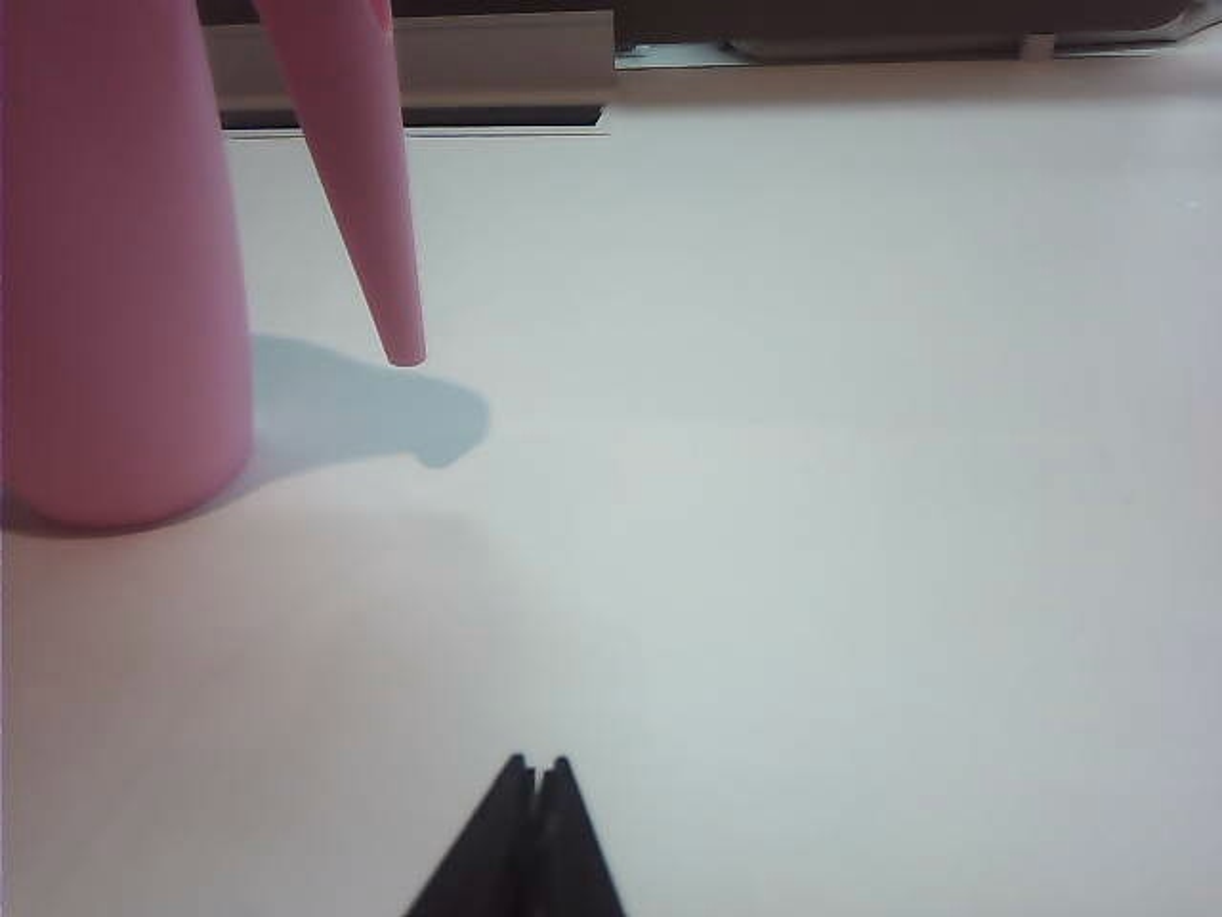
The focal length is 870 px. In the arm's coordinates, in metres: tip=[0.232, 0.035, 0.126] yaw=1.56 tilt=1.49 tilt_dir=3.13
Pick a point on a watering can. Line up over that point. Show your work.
Watering can: at (115, 287)
Where the gripper would land: below the picture
Gap right in the picture ≈ -0.146 m
Gap up in the picture ≈ 0.181 m
Picture right, in the arm's axes = (cos(yaw), sin(yaw)) = (cos(1.56), sin(1.56)) = (0.011, 1.000)
Picture up, in the arm's axes = (-sin(yaw), cos(yaw)) = (-1.000, 0.011)
Move = gap right * picture right + gap up * picture up = -0.146 * (0.011, 1.000) + 0.181 * (-1.000, 0.011) = (-0.183, -0.144) m
New position = tip + move = (0.232, 0.035) + (-0.183, -0.144) = (0.049, -0.109) m
Length of the move = sqrt((-0.183)^2 + (-0.144)^2) = 0.233 m
Lined up already (within 0.02 m)? 0.233 >= 0.02, so no
